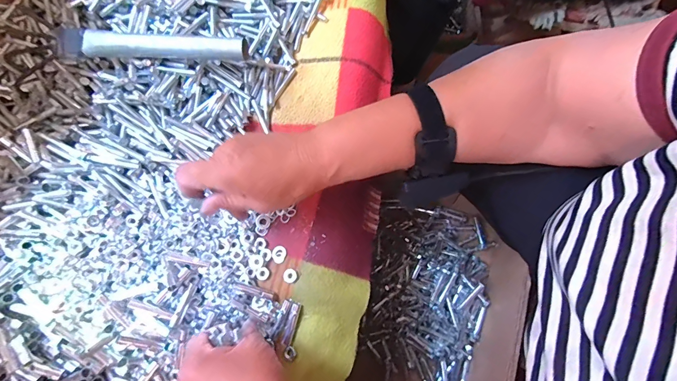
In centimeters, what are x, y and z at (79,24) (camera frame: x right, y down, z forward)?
(-33.6, -21.6, 42.3)

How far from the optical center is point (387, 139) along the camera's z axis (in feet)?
0.918

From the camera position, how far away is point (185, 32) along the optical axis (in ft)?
1.316

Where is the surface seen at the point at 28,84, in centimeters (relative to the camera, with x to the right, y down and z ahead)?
(-40.6, -13.9, 42.6)

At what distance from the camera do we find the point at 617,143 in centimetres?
25.3

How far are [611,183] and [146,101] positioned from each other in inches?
18.26

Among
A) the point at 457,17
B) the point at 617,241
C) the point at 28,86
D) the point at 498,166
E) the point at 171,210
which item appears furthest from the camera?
the point at 457,17

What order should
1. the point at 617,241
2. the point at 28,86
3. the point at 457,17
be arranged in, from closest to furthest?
the point at 617,241 < the point at 28,86 < the point at 457,17

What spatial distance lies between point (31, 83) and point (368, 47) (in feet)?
1.464

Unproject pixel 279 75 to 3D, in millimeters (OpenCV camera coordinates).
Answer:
(-78, -153, 433)

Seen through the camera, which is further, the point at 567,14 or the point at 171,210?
the point at 567,14

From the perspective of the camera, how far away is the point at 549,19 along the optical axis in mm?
653

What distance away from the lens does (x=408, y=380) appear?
0.536 m

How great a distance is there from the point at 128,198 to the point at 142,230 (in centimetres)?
4.3

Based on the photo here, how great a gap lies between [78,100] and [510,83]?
0.499 metres

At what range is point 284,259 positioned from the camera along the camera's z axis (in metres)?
0.362

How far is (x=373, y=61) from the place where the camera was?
1.442ft

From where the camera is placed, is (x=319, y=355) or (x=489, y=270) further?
(x=489, y=270)

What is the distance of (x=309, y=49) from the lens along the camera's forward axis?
17.31 inches

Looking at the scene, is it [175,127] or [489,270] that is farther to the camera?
[489,270]

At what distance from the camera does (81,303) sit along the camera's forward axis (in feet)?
1.077

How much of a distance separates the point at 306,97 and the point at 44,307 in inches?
14.12

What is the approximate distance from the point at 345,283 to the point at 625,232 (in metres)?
0.244
